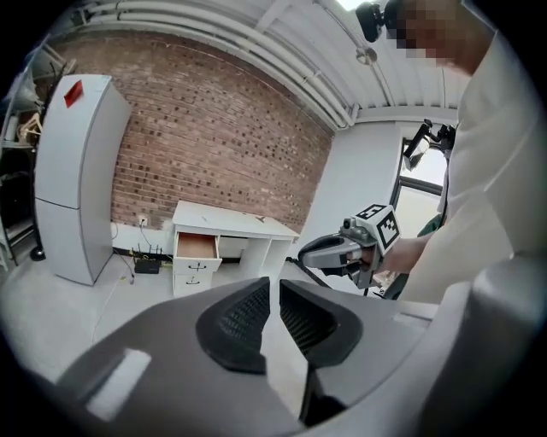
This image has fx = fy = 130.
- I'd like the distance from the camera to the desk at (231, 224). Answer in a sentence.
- The desk at (231, 224) appears at a camera distance of 105.9 centimetres.
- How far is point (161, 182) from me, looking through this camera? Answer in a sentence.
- The z-distance from the camera to point (161, 182) is 103.8 centimetres.
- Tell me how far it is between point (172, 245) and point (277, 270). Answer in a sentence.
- Taking depth into account, point (172, 245) and point (277, 270) are 131.7 centimetres apart.
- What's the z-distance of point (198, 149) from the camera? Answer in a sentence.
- Point (198, 149) lies at roughly 113.4 centimetres from the camera.
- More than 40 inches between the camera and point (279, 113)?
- Yes
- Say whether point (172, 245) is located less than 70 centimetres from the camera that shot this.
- No
